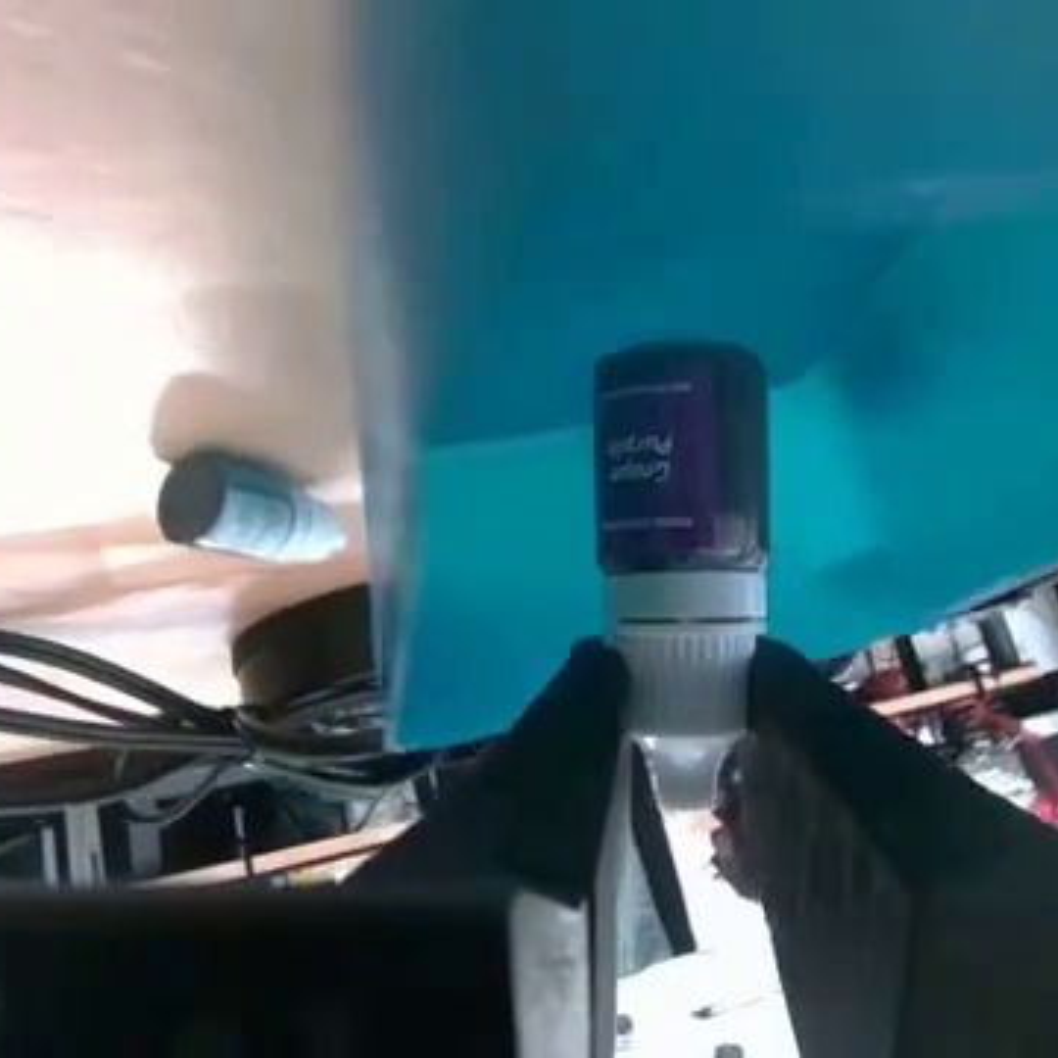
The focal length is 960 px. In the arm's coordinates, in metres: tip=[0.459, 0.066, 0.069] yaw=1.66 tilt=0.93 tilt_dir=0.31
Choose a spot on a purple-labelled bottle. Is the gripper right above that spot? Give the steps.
Purple-labelled bottle: pixel (677, 386)
Where the gripper would land: (490, 159)
Error right in the picture ≈ 0.009 m
Error up in the picture ≈ 0.020 m (measured in the arm's xy plane; from this camera angle, the point appears below the landing spot)
Picture right, in the arm's axes = (cos(yaw), sin(yaw)) = (cos(1.66), sin(1.66)) = (-0.089, 0.996)
Picture up, in the arm's axes = (-sin(yaw), cos(yaw)) = (-0.996, -0.089)
Move = error right × picture right + error up × picture up = 0.009 × (-0.089, 0.996) + 0.020 × (-0.996, -0.089) = (-0.021, 0.007) m
Target = tip + move = (0.459, 0.066) + (-0.021, 0.007) = (0.438, 0.073) m
Distance to move = √((-0.021)² + 0.007²) = 0.022 m
Lined up (within 0.02 m)? 0.022 ≥ 0.02, so no
